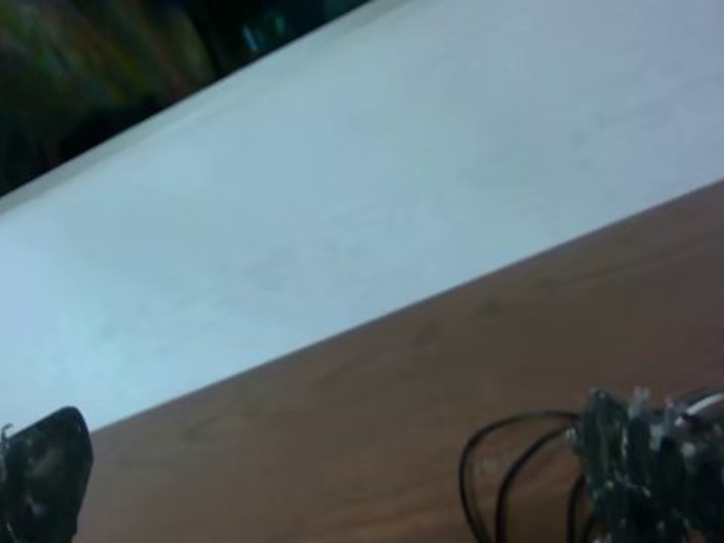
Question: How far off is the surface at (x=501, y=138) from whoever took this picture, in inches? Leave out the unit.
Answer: 24

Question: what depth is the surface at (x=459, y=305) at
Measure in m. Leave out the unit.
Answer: 0.66

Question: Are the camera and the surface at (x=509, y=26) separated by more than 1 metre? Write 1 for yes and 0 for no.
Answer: 0

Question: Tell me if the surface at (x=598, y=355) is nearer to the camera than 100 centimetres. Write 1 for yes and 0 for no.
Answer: 1

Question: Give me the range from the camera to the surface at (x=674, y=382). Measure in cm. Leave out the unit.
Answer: 43

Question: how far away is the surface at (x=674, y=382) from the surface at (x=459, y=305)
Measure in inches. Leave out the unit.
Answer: 11

